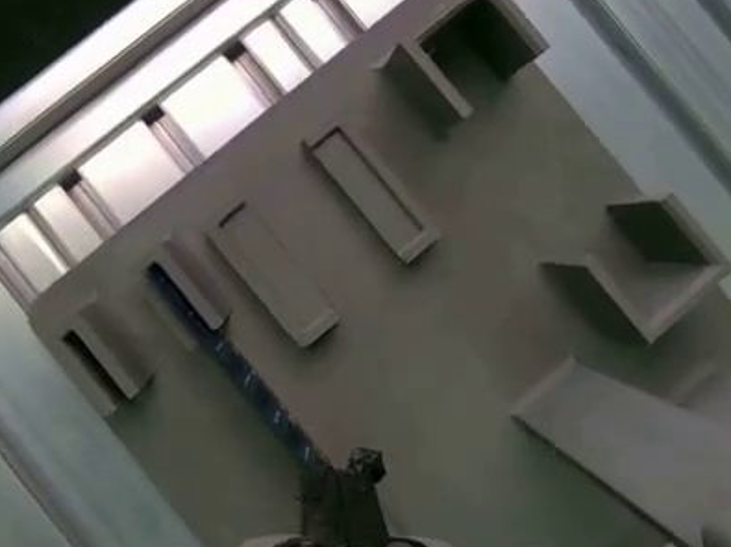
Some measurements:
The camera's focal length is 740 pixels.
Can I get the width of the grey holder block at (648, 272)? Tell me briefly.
Best guess: 1.9in.
